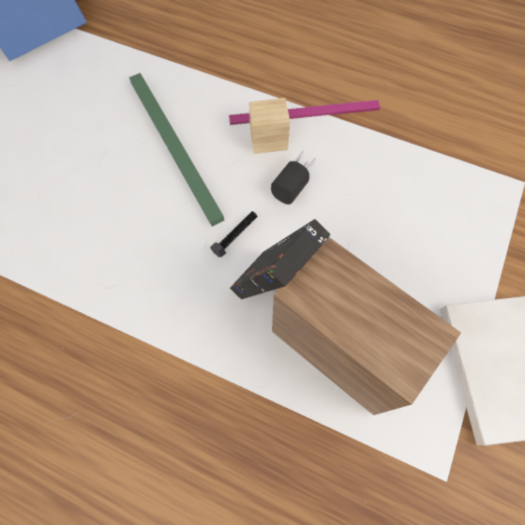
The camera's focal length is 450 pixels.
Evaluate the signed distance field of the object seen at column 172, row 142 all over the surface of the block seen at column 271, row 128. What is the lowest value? 6 centimetres
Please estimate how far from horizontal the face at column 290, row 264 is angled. 21 deg
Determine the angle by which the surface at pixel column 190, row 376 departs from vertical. 90 deg
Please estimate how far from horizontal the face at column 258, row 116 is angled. 0 deg
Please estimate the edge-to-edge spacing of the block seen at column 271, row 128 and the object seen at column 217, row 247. 6 centimetres
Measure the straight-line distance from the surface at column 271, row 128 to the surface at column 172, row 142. 9 centimetres
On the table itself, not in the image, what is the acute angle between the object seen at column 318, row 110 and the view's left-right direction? 7 deg
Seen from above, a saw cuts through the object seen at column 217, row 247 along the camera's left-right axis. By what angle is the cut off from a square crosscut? 43 deg
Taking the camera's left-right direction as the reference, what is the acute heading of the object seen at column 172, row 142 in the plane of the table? 61 deg
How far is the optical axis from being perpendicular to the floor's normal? 68 deg
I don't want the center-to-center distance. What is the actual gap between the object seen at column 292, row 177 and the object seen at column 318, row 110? 5 centimetres
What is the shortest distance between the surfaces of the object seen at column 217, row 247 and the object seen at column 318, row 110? 10 centimetres
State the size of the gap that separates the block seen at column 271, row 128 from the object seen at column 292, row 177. 2 centimetres
